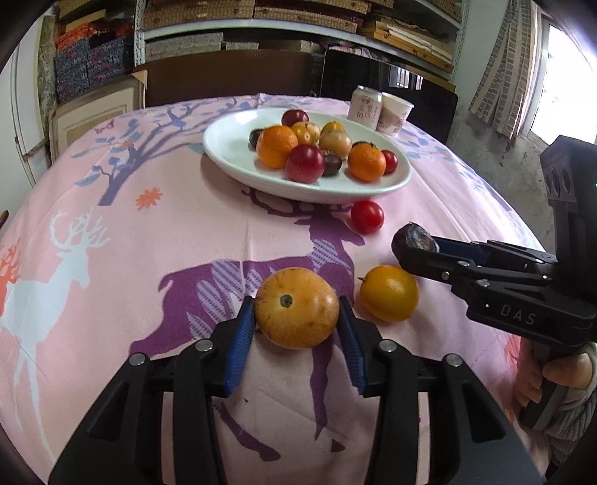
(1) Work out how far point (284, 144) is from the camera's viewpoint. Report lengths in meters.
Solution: 0.212 meters.
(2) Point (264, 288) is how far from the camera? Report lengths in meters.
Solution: 0.116 meters.
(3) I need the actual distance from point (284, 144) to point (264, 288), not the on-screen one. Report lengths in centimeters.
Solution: 15.6 centimeters.
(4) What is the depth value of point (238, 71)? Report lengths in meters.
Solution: 0.831 meters.
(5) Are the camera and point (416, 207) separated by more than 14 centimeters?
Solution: Yes.
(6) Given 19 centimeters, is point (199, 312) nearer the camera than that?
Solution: Yes.
